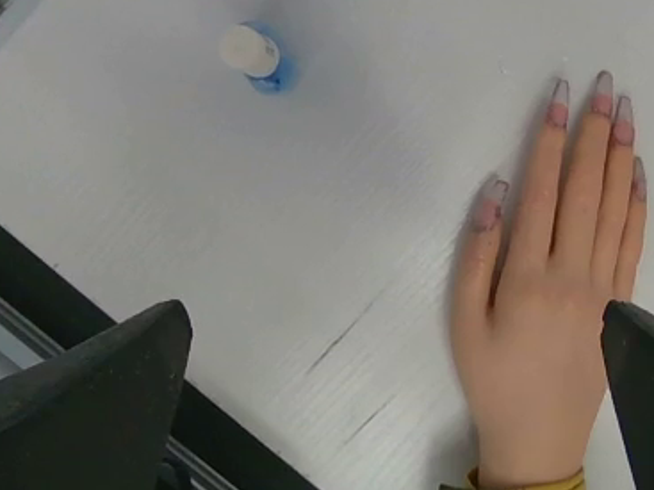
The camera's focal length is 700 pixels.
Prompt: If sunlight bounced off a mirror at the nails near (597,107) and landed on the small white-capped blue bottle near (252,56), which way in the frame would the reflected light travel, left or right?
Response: left

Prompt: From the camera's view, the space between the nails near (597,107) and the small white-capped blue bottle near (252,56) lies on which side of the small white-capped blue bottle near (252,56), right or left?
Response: right

